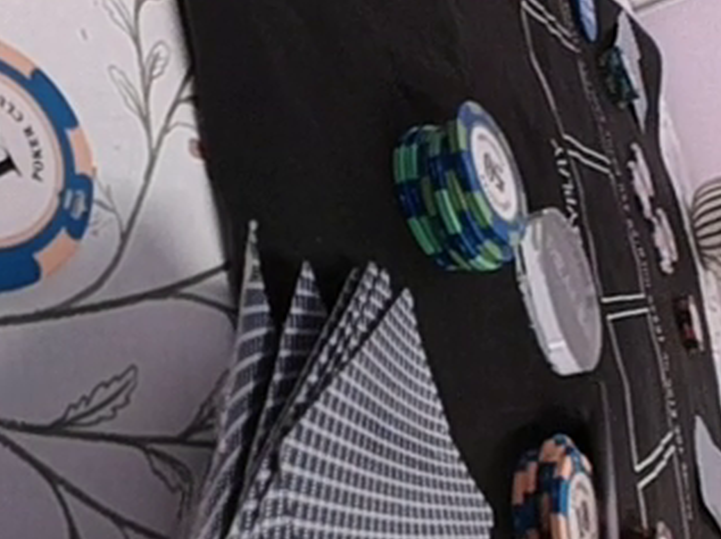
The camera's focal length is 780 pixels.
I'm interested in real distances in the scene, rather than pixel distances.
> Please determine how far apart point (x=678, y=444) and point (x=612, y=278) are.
About 128 millimeters.
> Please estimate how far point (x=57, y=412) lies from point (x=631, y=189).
I'd say 429 millimeters.
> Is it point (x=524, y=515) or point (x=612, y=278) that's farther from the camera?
My answer is point (x=612, y=278).
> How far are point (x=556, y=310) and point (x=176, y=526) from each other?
I get 172 millimeters.
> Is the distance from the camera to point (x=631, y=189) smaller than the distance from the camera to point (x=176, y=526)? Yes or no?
No
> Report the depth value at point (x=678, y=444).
It's about 419 millimeters away.
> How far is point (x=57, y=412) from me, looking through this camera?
Somewhere near 98 millimeters.
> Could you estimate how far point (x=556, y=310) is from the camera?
Point (x=556, y=310) sits about 253 millimeters away.
